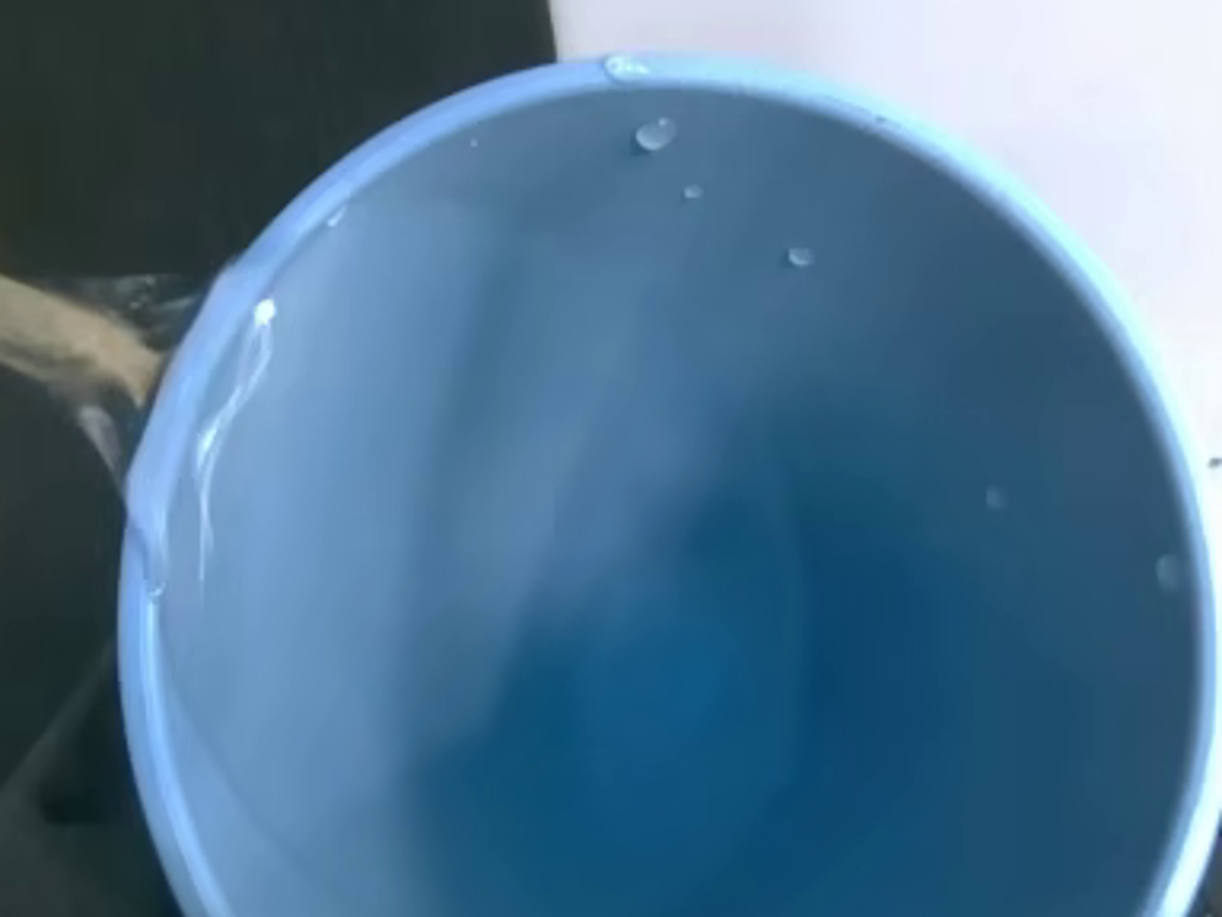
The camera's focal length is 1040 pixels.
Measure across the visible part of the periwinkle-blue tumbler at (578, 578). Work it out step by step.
True size ~ 7.9 cm
Endpoints: (122, 574), (1217, 584)
Size in the image = sqrt((1217 - 122)**2 + (584 - 574)**2) = 1095 px
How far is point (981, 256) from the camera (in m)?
0.083
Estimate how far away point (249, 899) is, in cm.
7.4
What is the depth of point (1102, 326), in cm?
7.9
